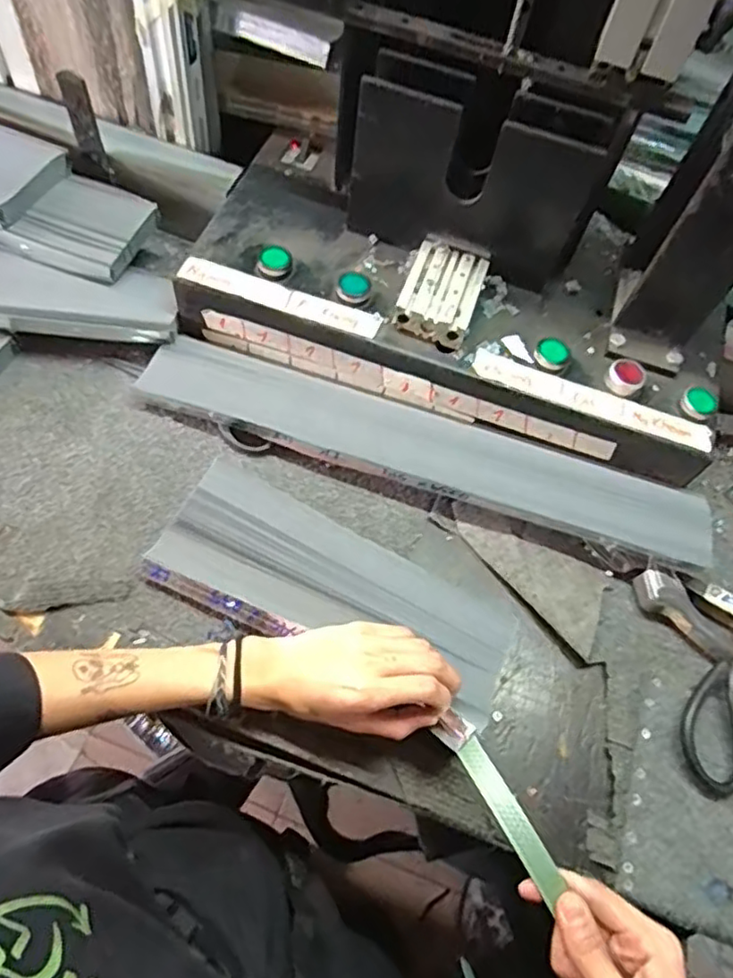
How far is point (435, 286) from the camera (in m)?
0.515
